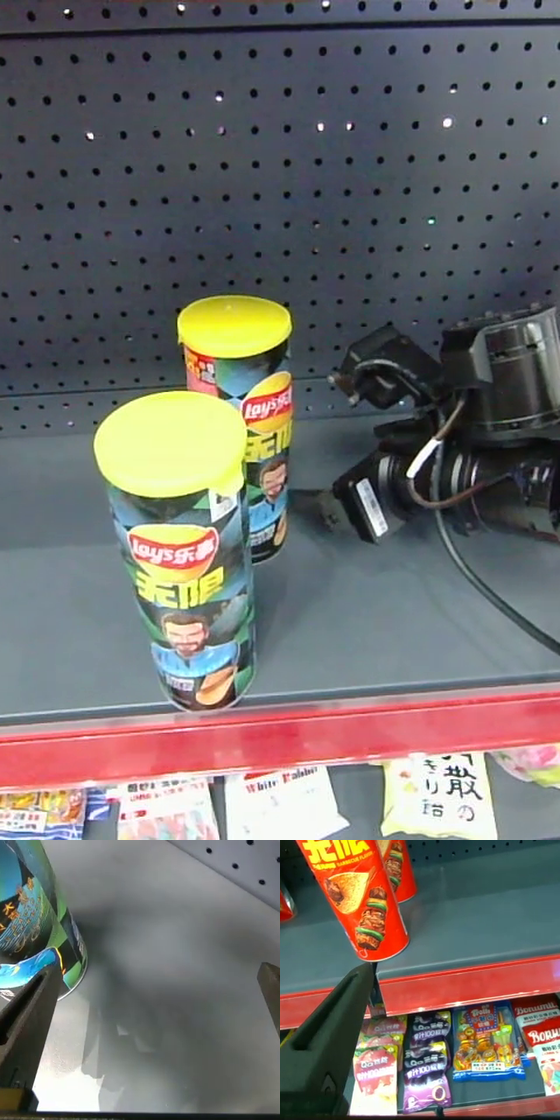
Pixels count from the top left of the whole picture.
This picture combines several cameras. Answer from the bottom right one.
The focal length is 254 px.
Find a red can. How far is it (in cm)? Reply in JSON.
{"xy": [365, 894], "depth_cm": 22.5}
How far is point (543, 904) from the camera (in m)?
0.32
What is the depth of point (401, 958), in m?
0.27
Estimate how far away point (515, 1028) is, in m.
0.63
